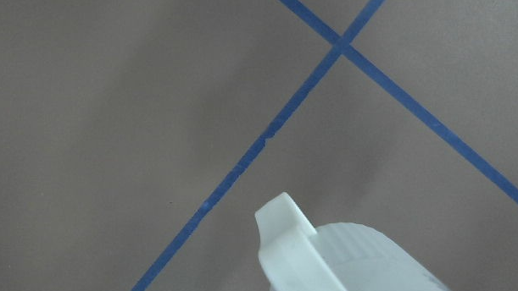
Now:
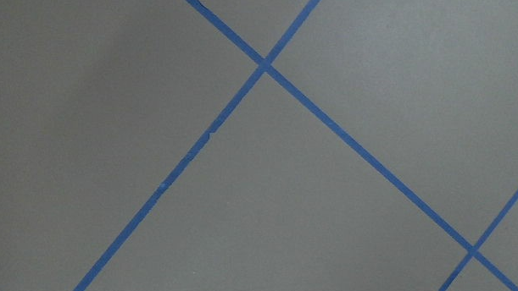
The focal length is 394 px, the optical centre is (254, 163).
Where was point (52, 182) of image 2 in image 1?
[74, 198]
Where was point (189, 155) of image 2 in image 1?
[238, 167]
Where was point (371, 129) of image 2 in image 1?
[498, 132]
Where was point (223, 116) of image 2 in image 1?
[283, 116]
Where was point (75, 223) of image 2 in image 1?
[102, 248]
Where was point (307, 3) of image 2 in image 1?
out of view
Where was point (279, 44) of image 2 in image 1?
[362, 15]
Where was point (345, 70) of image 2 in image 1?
[460, 48]
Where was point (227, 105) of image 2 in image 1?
[289, 101]
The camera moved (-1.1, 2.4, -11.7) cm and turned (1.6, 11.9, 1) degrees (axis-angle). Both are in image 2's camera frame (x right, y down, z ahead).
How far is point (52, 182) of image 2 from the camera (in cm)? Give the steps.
In image 1: (74, 198)
Lens distortion: small
Corrected for the turn = (74, 198) rotated by (-1.6, -11.9, -1) degrees = (-37, 219)
Disparity in x = -37 - 52 = -89 px
Pixels from centre = -37 - 254 = -291 px
Depth = (focal length * move right - pixels from centre * move ahead) / disparity = (394 * (-1.1) - (-291) * (-11.7)) / (-89) = (-433.4 - 3404.7) / (-89) = -3838.1 / (-89) = 43.1 cm
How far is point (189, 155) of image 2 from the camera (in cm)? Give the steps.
In image 1: (238, 167)
Lens distortion: small
Corrected for the turn = (238, 167) rotated by (-1.6, -11.9, -1) degrees = (154, 179)
Disparity in x = 154 - 189 = -35 px
Pixels from centre = 154 - 254 = -100 px
Depth = (focal length * move right - pixels from centre * move ahead) / disparity = (394 * (-1.1) - (-100) * (-11.7)) / (-35) = (-433.4 - 1170) / (-35) = -1603.4 / (-35) = 45.8 cm
